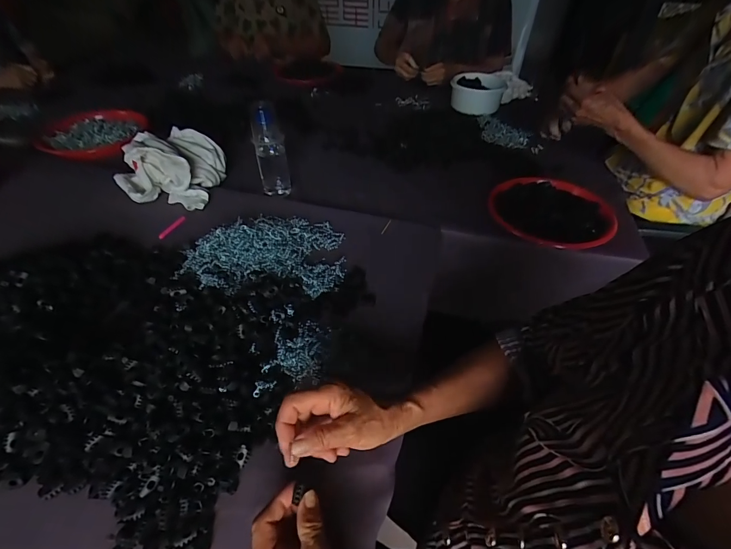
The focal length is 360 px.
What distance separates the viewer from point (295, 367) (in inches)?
18.16

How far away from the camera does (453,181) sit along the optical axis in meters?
0.875

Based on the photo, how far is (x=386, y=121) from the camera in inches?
47.40

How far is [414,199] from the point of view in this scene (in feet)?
2.892

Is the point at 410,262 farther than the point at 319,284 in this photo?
Yes

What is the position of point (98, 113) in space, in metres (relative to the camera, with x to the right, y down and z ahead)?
(-0.750, -0.451, 1.011)

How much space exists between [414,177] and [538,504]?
727mm

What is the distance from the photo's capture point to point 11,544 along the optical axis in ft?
1.092

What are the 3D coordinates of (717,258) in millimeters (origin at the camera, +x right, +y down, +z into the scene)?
(209, -10, 215)

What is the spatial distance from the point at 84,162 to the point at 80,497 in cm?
76.0

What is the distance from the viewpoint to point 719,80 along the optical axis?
65.2cm

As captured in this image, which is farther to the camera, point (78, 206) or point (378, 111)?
point (378, 111)

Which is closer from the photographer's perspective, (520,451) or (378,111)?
(520,451)

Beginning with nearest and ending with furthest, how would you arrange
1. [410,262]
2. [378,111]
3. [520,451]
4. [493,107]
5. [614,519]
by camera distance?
[614,519] → [520,451] → [410,262] → [493,107] → [378,111]

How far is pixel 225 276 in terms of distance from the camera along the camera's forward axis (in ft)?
1.873

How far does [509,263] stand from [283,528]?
1.809 ft

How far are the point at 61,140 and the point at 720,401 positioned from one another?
1295mm

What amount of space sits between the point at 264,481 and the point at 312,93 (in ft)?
3.874

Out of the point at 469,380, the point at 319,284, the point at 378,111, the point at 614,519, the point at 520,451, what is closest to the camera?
the point at 614,519

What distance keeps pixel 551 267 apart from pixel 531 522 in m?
0.532

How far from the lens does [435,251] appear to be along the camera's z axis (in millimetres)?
668

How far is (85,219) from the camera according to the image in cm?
68.2

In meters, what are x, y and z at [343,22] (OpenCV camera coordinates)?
(-0.138, -1.584, 2.266)
